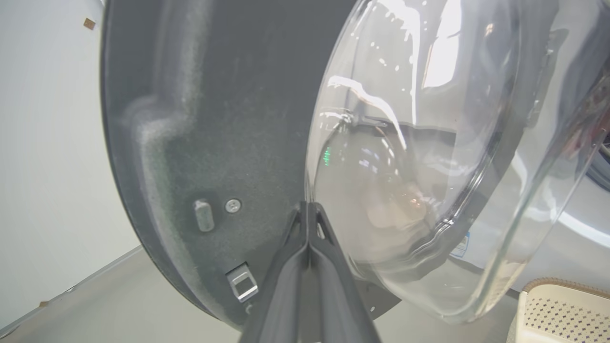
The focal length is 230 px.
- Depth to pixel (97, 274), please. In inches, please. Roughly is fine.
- Around 28 in.
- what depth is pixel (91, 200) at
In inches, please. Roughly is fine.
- 27 in or so.
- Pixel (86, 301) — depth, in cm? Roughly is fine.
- Depth: 64 cm.
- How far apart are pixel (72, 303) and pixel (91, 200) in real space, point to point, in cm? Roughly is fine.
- Approximately 30 cm.
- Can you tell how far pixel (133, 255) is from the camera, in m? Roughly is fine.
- That's 0.77 m.
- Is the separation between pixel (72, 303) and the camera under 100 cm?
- yep
